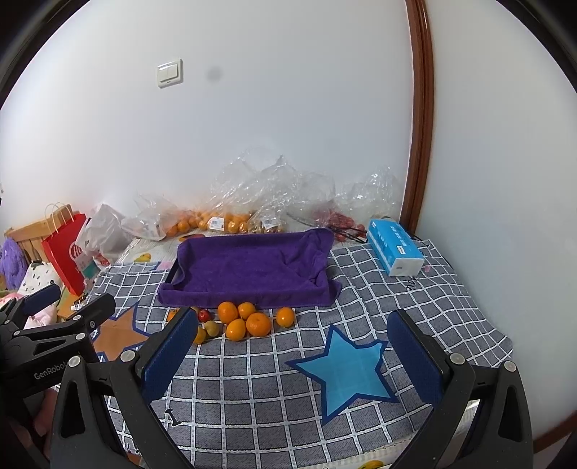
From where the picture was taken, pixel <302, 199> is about 22.6 in away.
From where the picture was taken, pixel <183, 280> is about 17.3 in away.
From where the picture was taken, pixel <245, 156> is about 24.8 in away.
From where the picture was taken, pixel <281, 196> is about 23.5 in away.
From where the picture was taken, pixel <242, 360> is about 12.0 in away.
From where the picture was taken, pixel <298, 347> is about 12.9 in away.
